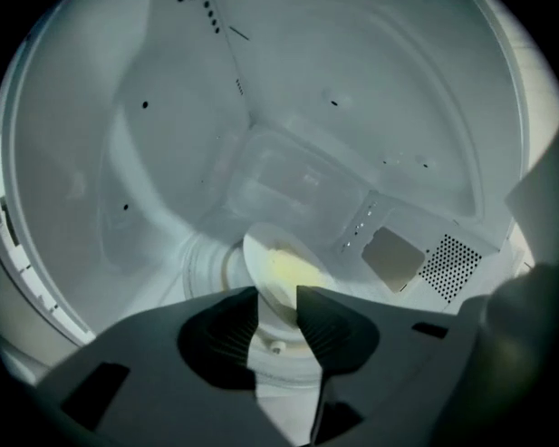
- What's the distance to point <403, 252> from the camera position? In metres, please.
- It's about 0.153 metres away.
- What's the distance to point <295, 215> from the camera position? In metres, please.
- It's about 0.267 metres away.
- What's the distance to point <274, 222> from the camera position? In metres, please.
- It's about 0.268 metres away.
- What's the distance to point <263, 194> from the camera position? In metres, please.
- It's about 0.246 metres away.
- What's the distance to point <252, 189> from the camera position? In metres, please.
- It's about 0.240 metres away.
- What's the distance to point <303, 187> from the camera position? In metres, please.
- It's about 0.248 metres away.
